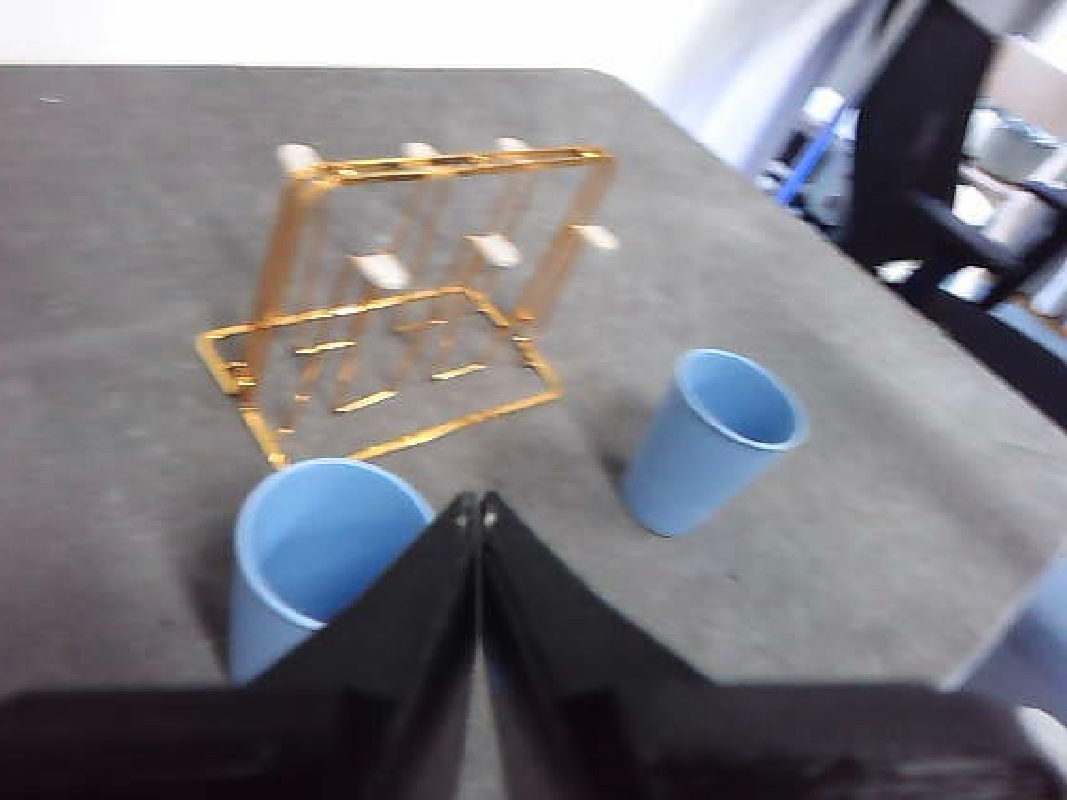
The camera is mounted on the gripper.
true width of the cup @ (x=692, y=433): 6.9 cm
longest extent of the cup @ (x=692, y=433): 12.6 cm
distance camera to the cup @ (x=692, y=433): 49.4 cm
